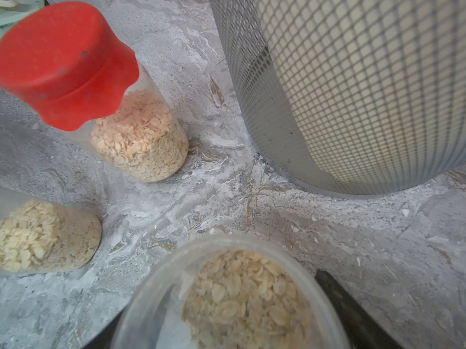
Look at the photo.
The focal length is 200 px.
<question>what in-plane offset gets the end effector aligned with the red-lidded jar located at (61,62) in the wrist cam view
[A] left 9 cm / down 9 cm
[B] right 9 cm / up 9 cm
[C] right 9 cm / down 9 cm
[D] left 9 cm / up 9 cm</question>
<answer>D</answer>
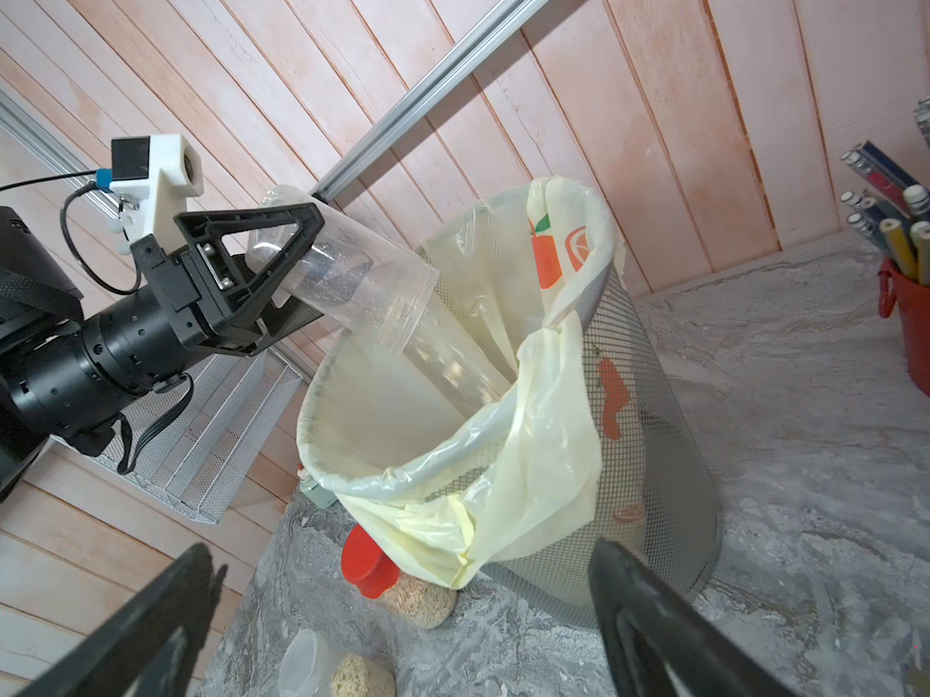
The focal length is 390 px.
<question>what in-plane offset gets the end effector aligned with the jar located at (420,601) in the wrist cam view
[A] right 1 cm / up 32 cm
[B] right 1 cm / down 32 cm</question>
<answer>B</answer>
